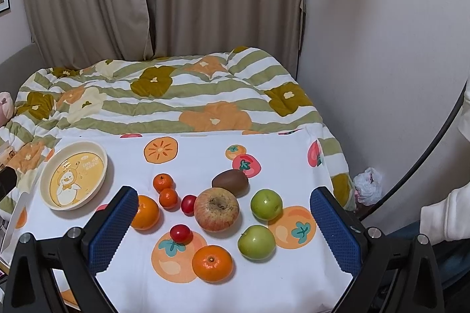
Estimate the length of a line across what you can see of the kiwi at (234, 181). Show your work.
Physical size ≈ 5.9 cm
Opposite edges: (217, 175), (247, 186)
Size in pixels = √((247 − 217)² + (186 − 175)²) = 32 px
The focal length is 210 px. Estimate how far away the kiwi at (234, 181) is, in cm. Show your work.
Distance from the camera = focal length × physical size / size in pixels = 210 × 5.9 / 32 = 38.7 cm
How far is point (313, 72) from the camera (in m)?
1.203
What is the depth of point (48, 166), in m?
0.364
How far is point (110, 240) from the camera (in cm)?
7.4
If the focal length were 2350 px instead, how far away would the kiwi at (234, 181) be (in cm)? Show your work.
Distance from the camera = focal length × physical size / size in pixels = 2350 × 5.9 / 32 = 433.3 cm
